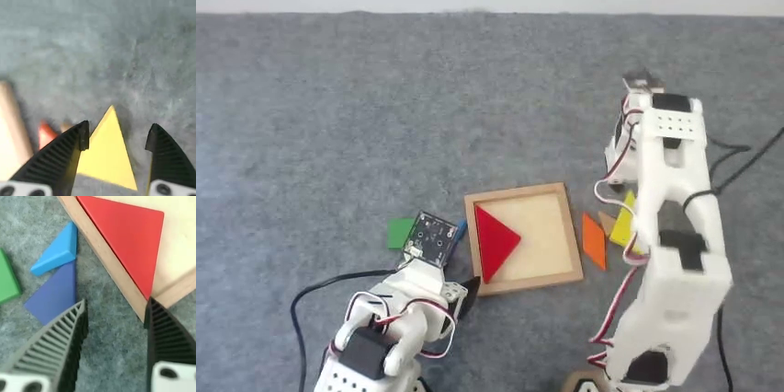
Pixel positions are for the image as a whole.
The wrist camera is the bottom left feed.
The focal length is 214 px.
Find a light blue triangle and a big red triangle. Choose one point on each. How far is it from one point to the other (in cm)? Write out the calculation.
Light blue triangle: at (56, 252), depth ≈ 14.5 cm
Big red triangle: at (129, 236), depth ≈ 15.7 cm
Difference across the image ≈ 5.2 cm
Depth difference = 15.7 - 14.5 = 1.2 cm
Total distance = sqrt(difference across the image^2 + depth difference^2) = sqrt(5.2^2 + 1.2^2) = 5.3 cm
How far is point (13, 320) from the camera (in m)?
0.15
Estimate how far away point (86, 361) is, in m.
0.15
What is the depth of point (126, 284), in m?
0.15
